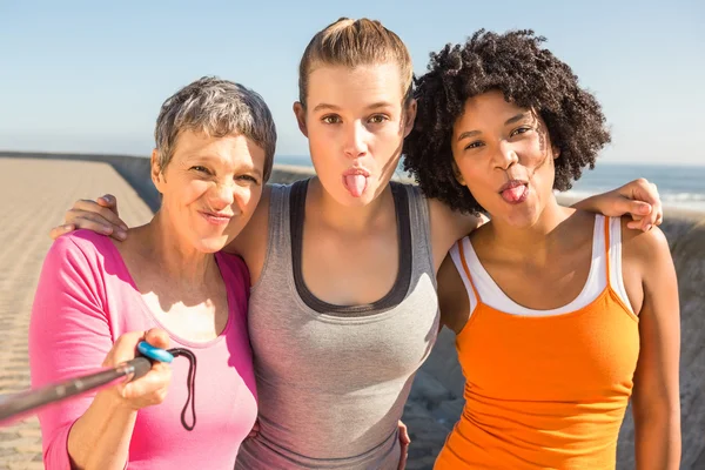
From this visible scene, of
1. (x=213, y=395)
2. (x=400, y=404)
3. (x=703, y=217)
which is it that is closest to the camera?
(x=213, y=395)

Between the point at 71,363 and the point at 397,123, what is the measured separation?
130 centimetres

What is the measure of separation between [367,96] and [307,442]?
121 centimetres

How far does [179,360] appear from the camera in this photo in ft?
7.04

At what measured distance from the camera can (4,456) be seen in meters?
4.59

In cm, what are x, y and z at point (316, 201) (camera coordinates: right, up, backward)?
(-14, 13, -264)

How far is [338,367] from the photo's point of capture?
2342 millimetres

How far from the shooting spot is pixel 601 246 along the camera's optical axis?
2.40 m

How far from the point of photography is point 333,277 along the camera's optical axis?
2.47 meters

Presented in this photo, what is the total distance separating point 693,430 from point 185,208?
2.46 meters

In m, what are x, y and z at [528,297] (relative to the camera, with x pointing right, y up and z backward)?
(0.62, -0.22, -2.45)

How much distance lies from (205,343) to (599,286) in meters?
1.32

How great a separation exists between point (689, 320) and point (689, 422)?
1.57ft

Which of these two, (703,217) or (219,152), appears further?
(703,217)

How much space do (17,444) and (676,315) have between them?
14.1ft

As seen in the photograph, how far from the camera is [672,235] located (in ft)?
11.5

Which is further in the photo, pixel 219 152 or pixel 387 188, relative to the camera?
pixel 387 188

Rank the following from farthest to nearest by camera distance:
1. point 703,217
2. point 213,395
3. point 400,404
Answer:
point 703,217 > point 400,404 > point 213,395

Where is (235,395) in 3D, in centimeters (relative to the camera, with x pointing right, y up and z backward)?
(-38, -52, -226)

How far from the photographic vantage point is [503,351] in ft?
7.92

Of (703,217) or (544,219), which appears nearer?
(544,219)

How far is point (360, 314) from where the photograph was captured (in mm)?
2363

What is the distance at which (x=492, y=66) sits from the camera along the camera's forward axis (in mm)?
2447
